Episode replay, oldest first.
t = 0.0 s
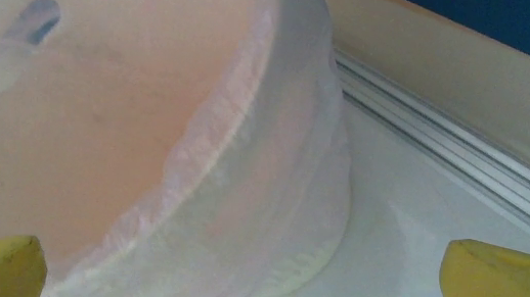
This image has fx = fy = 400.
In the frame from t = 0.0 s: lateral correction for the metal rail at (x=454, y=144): right
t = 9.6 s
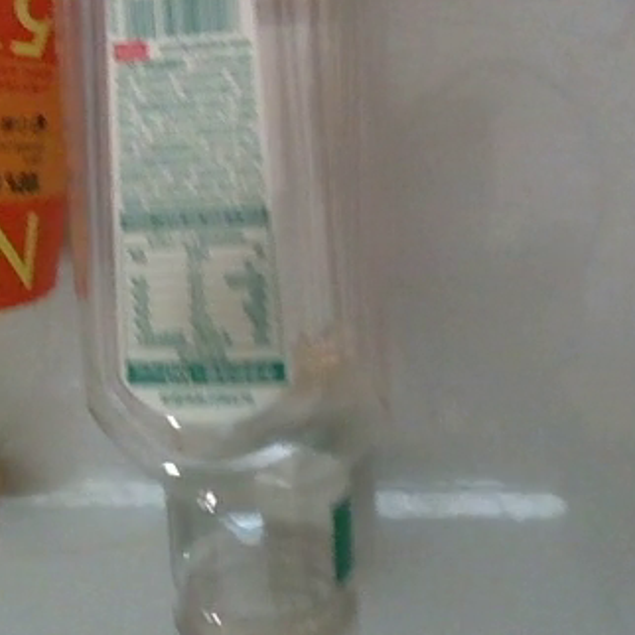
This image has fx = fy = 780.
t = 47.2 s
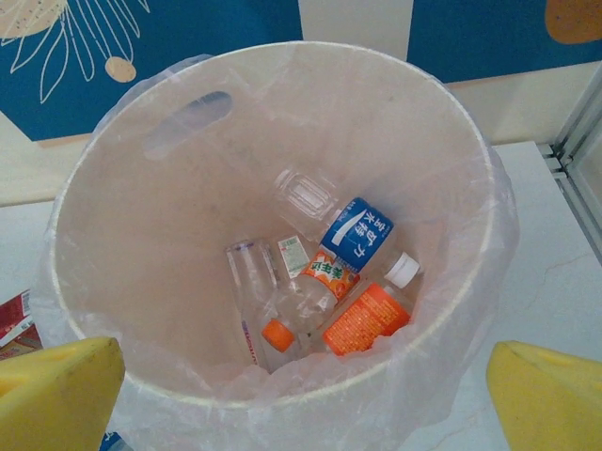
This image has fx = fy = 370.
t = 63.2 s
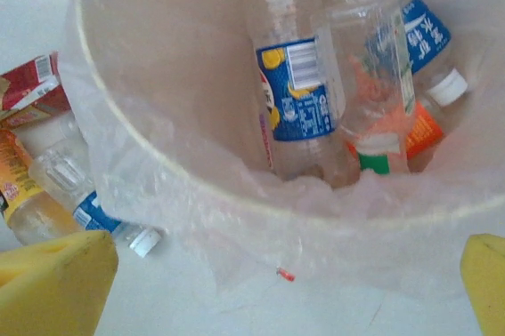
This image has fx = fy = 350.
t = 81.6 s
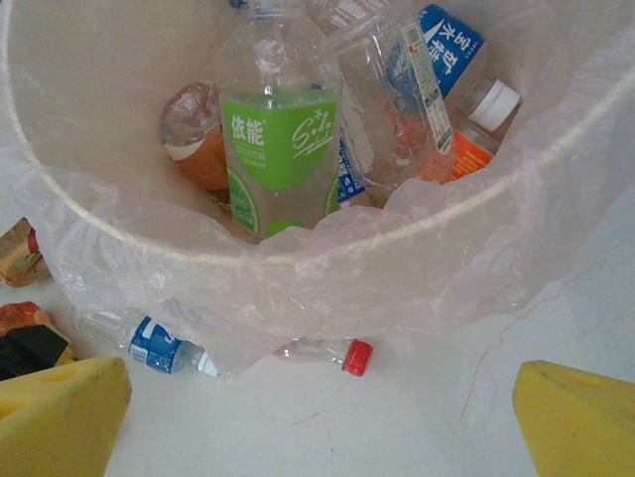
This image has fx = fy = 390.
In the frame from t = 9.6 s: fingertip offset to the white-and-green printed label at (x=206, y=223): 2.3 cm to the left, 1.5 cm up, 5.1 cm forward
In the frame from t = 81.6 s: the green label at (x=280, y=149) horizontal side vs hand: left
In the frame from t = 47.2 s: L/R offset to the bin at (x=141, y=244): 13.1 cm to the left
